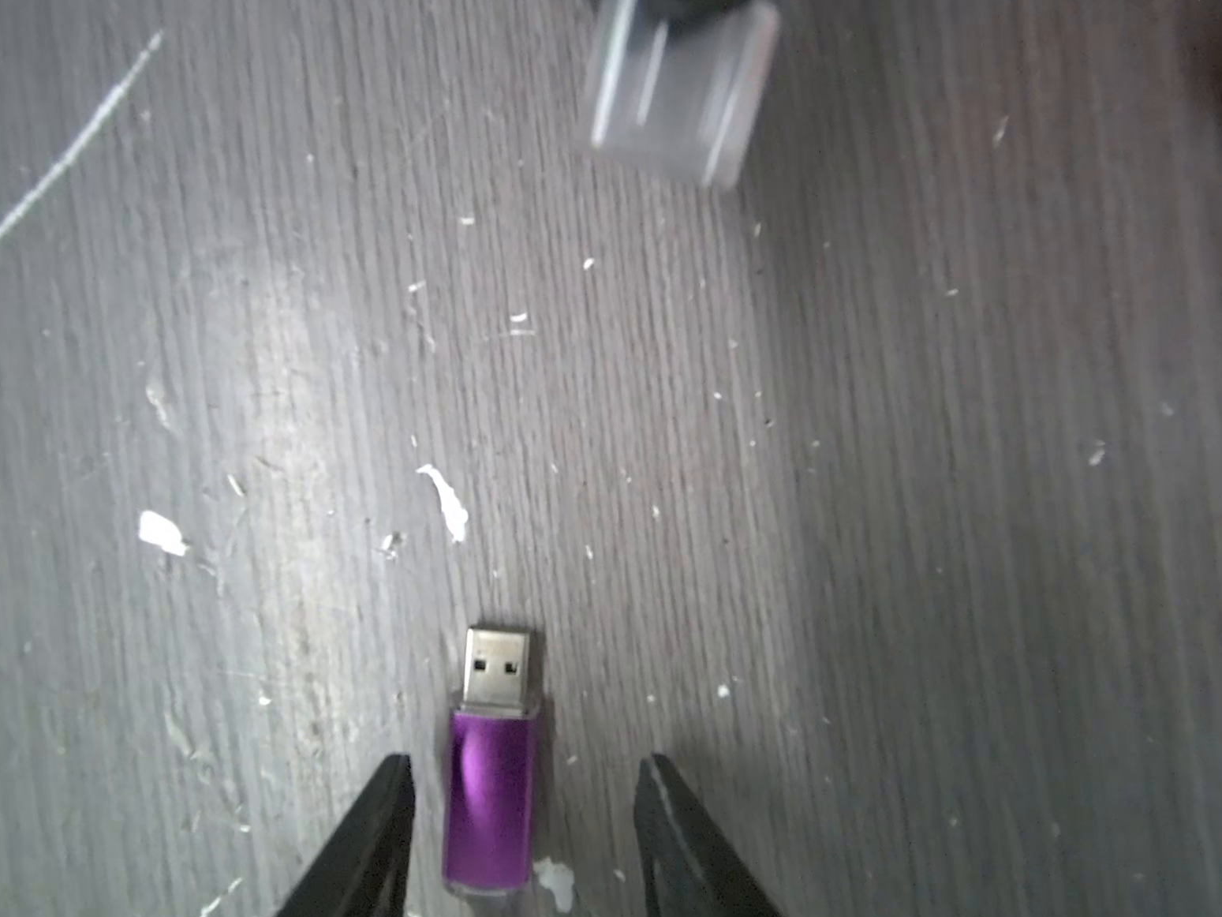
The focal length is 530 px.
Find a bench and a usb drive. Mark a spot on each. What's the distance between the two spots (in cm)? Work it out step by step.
Bench: at (134, 409), depth: about 11.1 cm
Usb drive: at (489, 802), depth: about 9.9 cm
Difference across the image: about 10.3 cm
Depth difference = 11.1 - 9.9 = 1.2 cm
Total distance = sqrt(difference across the image^2 + depth difference^2) = sqrt(10.3^2 + 1.2^2) = 10.4 cm
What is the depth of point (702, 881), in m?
0.068
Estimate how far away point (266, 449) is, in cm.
11.0
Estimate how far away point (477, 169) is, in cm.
10.8
